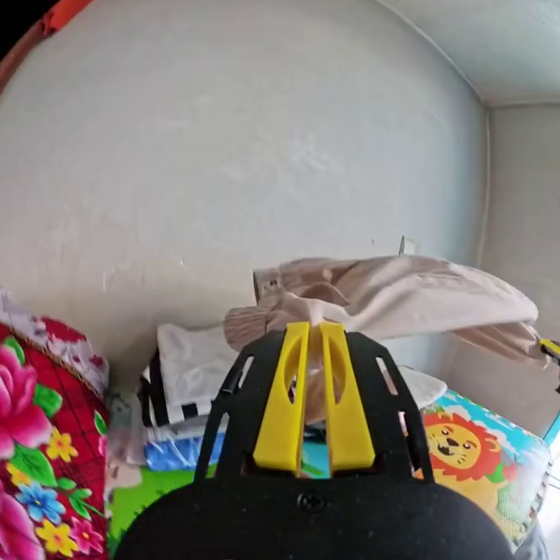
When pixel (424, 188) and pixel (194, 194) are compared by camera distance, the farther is pixel (424, 188).
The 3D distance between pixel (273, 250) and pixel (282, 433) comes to 0.91 metres.
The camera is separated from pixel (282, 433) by 0.06 metres.
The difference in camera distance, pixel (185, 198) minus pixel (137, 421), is 0.19 metres.
